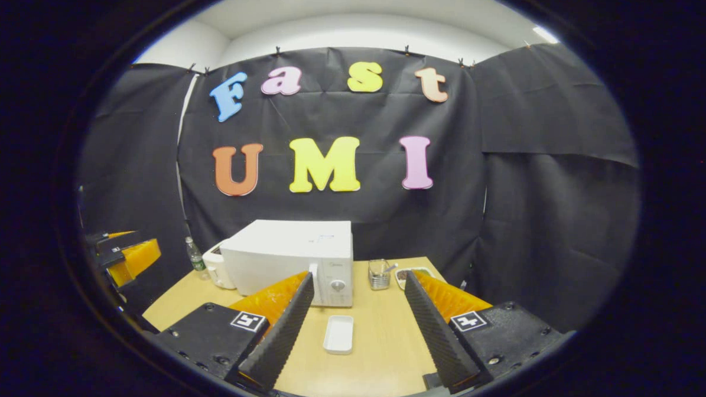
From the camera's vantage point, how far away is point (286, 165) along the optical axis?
0.930 m

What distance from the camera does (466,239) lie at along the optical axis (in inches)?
38.11

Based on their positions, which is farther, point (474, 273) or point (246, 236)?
point (474, 273)

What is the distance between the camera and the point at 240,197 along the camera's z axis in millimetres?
909

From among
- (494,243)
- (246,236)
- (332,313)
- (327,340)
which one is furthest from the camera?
(494,243)

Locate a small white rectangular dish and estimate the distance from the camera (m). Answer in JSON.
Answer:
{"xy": [338, 334], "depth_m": 0.402}

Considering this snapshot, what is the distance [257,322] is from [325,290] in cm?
51.2

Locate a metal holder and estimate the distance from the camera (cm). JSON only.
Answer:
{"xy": [378, 274], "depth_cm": 66.6}

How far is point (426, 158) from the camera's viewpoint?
915 millimetres

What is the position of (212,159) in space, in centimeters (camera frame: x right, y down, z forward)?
(-80.4, -25.5, 84.2)

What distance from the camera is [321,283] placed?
0.499m

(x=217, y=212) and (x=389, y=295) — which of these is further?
(x=217, y=212)

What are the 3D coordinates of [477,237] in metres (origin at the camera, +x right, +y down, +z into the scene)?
(0.768, 0.270, 0.965)

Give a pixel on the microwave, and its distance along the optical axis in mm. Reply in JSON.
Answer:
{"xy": [289, 255], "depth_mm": 477}

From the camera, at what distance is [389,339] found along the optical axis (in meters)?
0.384

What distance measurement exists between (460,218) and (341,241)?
0.752 meters

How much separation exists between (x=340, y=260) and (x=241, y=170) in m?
0.796

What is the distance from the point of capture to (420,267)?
776 millimetres

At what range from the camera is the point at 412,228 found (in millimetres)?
976

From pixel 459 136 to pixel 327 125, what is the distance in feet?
2.408
